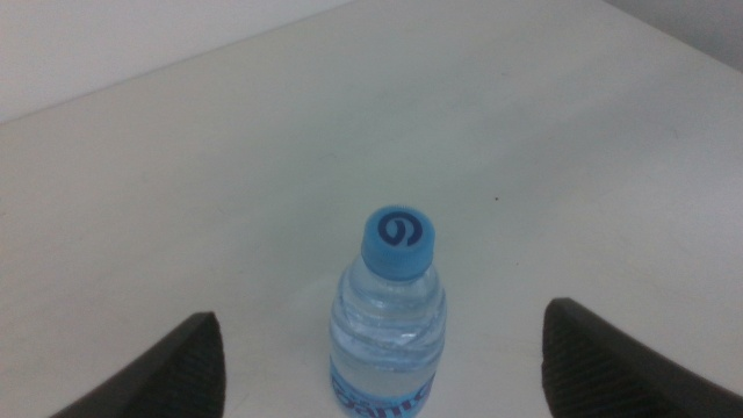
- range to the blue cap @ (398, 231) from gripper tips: 0.11 m
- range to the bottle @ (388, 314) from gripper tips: 0.13 m
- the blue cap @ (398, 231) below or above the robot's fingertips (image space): above
